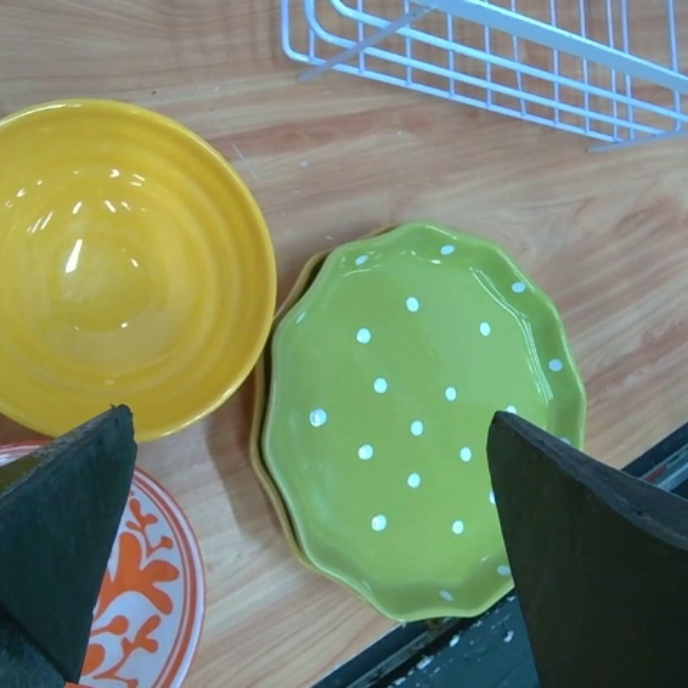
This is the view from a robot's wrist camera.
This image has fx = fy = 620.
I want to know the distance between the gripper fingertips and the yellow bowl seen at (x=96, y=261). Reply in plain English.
It's 142 mm.
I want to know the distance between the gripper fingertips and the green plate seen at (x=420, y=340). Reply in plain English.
It's 182 mm.
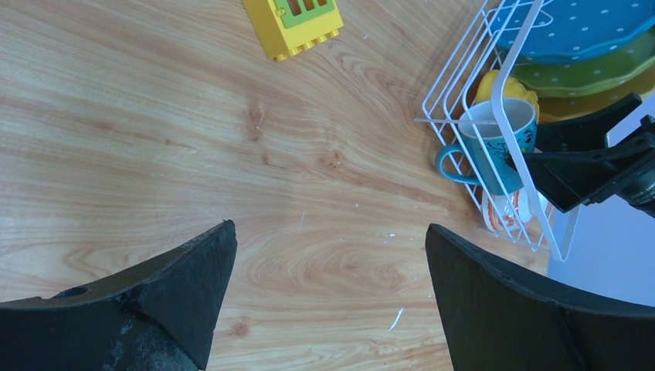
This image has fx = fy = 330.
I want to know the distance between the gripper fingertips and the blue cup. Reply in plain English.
It's 327 mm.
